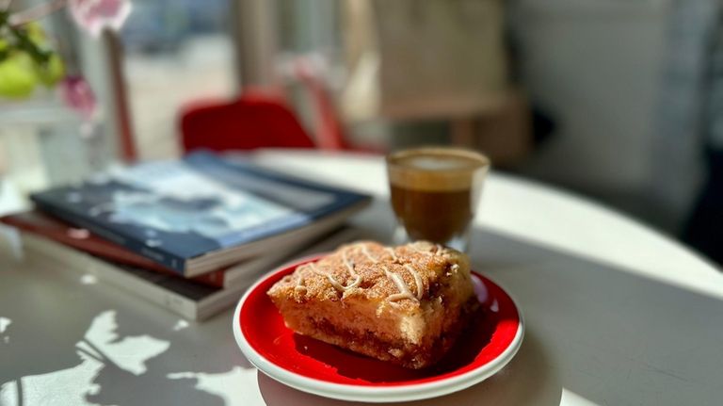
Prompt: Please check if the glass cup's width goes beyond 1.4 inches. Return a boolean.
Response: true

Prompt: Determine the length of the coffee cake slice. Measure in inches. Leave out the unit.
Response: 4.6

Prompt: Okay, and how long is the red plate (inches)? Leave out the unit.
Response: 6.0

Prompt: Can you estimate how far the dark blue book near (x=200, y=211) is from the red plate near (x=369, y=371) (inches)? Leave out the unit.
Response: 8.6

